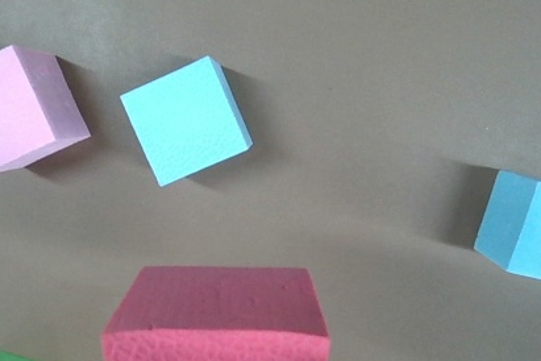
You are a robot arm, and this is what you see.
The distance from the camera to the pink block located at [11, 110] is 32 centimetres.
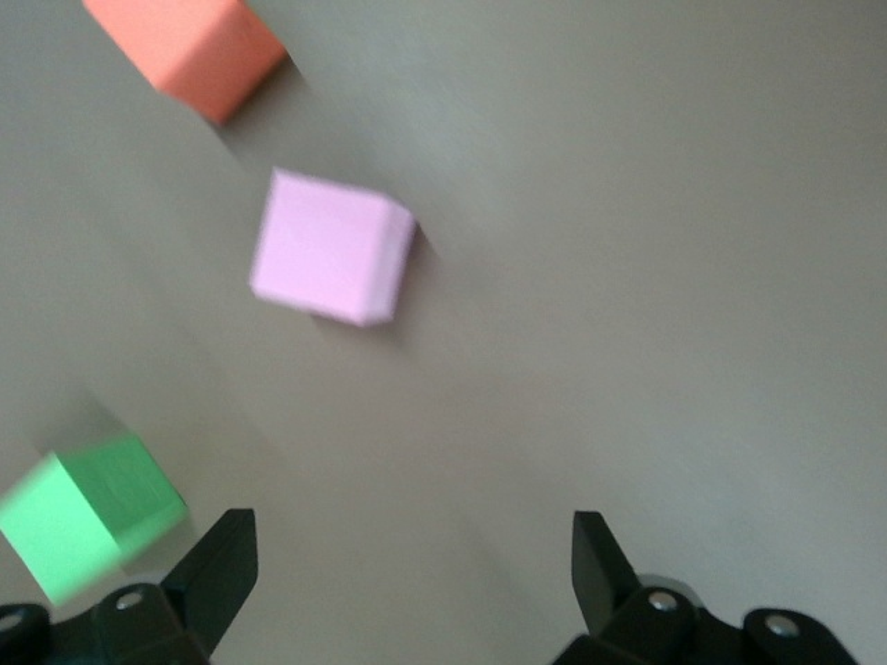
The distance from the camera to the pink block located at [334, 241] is 27 centimetres.
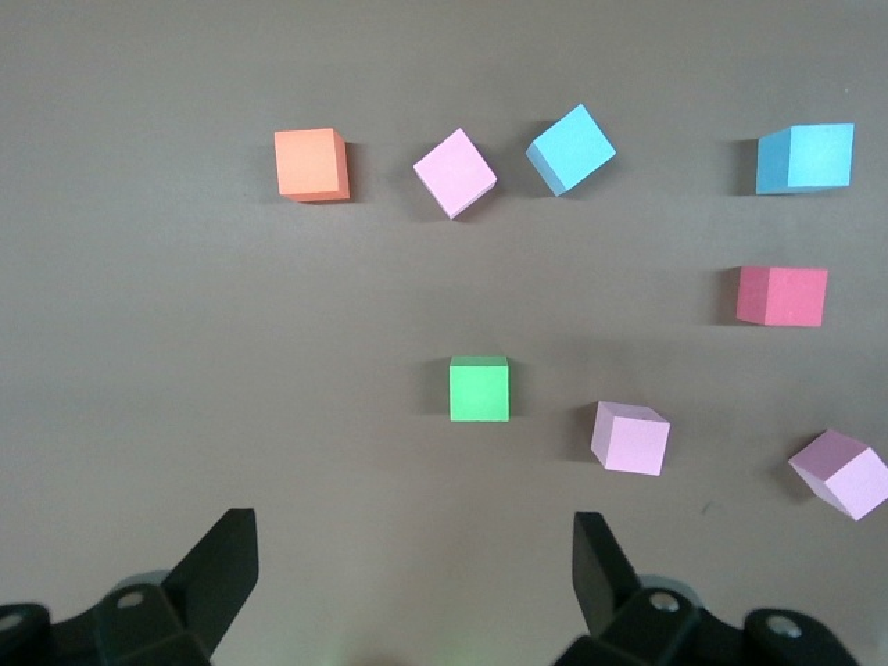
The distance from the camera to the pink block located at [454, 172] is 54 centimetres.
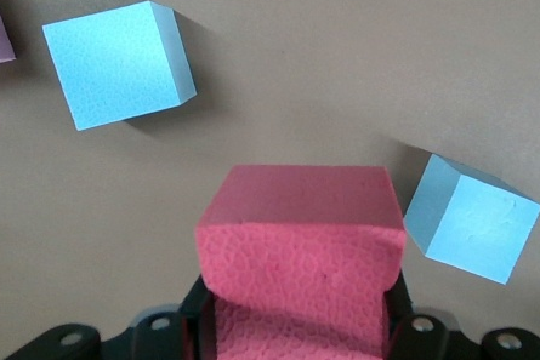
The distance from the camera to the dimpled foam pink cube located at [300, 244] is 13 centimetres.
